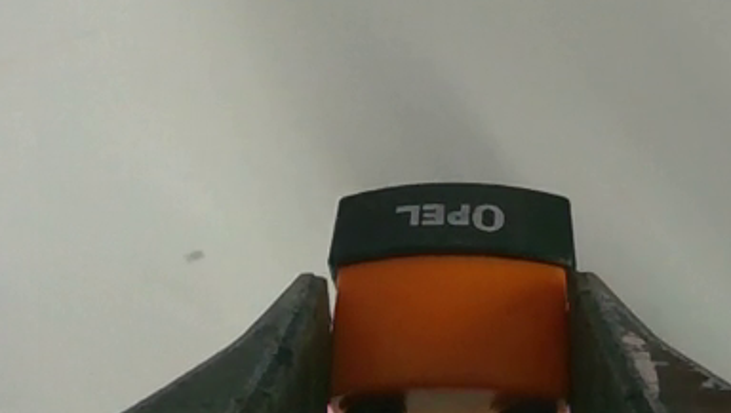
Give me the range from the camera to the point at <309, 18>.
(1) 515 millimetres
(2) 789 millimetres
1
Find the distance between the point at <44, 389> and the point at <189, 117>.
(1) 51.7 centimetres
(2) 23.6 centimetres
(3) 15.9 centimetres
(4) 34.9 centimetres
3
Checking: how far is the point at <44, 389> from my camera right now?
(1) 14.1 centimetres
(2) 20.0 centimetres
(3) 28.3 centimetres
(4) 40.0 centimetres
4
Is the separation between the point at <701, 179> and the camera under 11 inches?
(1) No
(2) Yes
1
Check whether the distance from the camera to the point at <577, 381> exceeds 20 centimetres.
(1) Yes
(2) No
2
